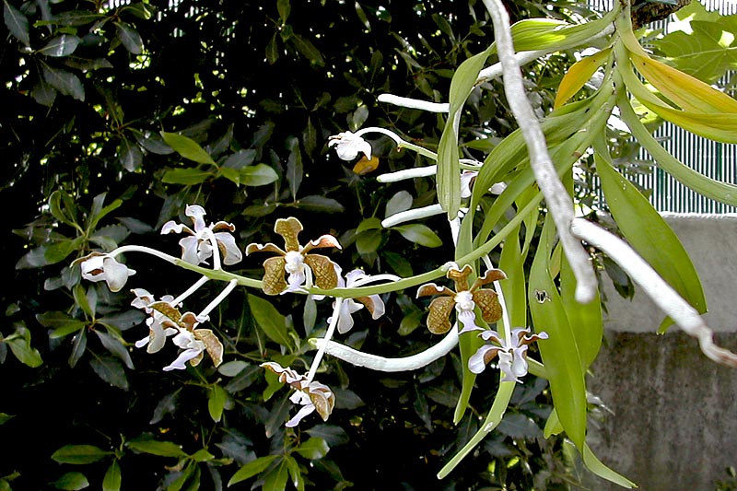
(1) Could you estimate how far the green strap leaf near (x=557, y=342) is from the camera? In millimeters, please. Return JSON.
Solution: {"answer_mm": 594}
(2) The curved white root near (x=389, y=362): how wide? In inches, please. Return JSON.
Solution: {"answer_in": 0.3}
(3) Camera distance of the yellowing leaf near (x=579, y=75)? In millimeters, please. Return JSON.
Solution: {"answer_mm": 693}
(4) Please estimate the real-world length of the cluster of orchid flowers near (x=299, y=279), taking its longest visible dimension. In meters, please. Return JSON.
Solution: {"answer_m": 0.240}
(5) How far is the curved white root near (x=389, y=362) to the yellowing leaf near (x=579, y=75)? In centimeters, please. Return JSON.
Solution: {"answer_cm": 23.0}
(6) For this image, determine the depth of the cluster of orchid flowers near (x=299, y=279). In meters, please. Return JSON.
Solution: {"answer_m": 0.567}
